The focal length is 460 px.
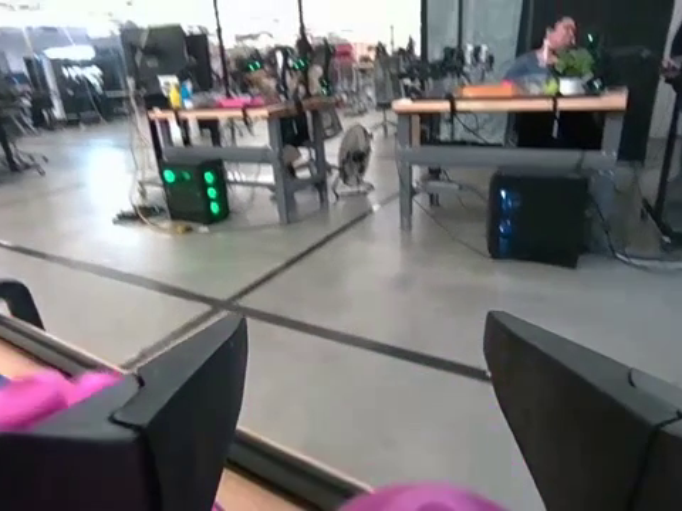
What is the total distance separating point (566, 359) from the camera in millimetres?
80

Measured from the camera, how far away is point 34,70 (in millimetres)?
5423

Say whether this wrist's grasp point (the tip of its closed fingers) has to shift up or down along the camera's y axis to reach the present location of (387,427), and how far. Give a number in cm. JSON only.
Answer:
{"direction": "down", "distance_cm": 55.0}

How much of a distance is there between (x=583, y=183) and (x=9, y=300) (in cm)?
245.5

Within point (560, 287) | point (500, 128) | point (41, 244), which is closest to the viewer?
point (560, 287)

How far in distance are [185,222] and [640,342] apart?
3097 mm

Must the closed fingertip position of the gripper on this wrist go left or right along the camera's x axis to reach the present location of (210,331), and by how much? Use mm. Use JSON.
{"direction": "left", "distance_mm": 33}

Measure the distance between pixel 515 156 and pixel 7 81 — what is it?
581.3cm

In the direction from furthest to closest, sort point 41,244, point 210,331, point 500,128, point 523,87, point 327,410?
point 41,244 → point 500,128 → point 523,87 → point 327,410 → point 210,331

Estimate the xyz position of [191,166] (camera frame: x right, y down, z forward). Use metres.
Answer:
(-1.148, -0.679, 3.487)

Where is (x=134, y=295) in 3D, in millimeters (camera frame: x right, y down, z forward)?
(-1148, 225, 2522)

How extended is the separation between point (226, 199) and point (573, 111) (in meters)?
2.469

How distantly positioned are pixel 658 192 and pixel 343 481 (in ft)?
10.692

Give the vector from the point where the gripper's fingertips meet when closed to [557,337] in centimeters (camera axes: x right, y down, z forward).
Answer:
(3.5, -0.2, -1.9)

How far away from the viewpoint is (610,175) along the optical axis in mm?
2491

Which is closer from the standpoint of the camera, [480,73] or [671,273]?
[671,273]

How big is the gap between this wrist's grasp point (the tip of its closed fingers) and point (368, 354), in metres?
1.832

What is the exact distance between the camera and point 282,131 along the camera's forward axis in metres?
3.400

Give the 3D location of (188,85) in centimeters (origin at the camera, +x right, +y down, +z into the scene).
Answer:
(-120.6, -133.9, 358.3)

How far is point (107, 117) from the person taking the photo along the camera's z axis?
5.876 meters

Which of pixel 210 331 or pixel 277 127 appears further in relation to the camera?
pixel 277 127

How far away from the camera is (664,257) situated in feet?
8.171

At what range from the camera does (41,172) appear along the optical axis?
5.575 metres

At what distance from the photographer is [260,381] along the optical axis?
1.778 m

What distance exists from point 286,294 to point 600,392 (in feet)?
7.848

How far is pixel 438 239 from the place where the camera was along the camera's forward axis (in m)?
2.983

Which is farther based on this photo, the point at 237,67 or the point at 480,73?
the point at 237,67
